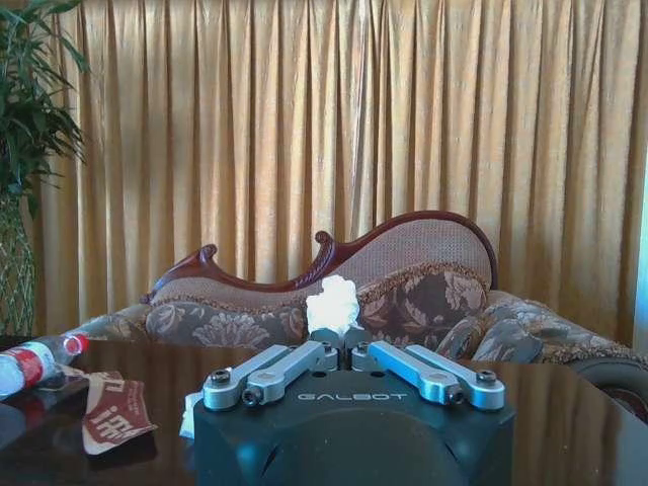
Prompt: Looking at this photo, would you say the bottle at <31, 362> is nearer to the camera than the surface at <569, 268>? Yes or no?
Response: Yes.

Prompt: distance camera the surface at <574, 35>
Answer in feet.
Response: The surface at <574, 35> lies at roughly 7.5 feet from the camera.

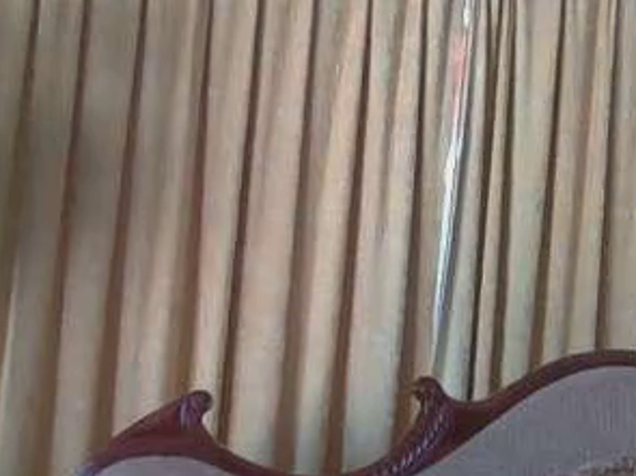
Prompt: distance camera the surface at <268, 266>
Answer in feet.
Response: The surface at <268, 266> lies at roughly 8.6 feet from the camera.

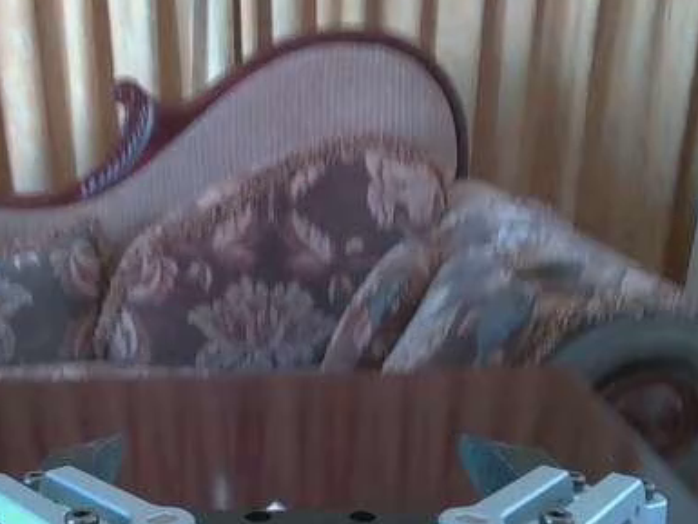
Prompt: distance camera the surface at <437, 285>
Answer in feet.
Response: The surface at <437, 285> lies at roughly 3.8 feet from the camera.

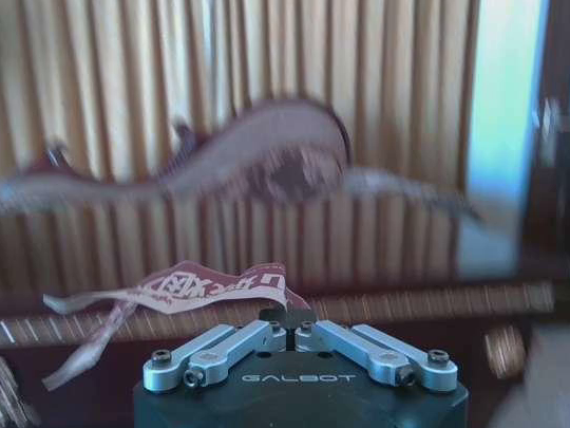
Prompt: distance camera the surface at <462, 48>
Answer in feet.
Response: The surface at <462, 48> lies at roughly 8.5 feet from the camera.

